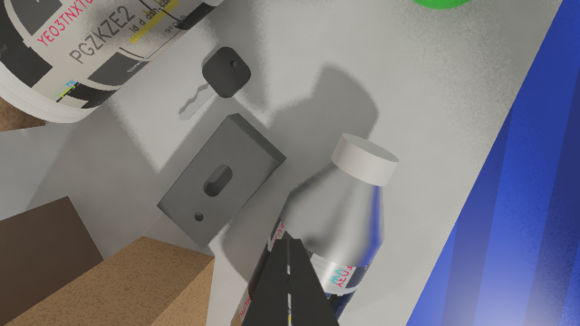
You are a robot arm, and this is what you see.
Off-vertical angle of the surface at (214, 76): 90 degrees
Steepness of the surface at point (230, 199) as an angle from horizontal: 0 degrees
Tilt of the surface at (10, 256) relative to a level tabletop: 90 degrees
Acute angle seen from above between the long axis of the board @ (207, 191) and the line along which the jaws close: 48 degrees
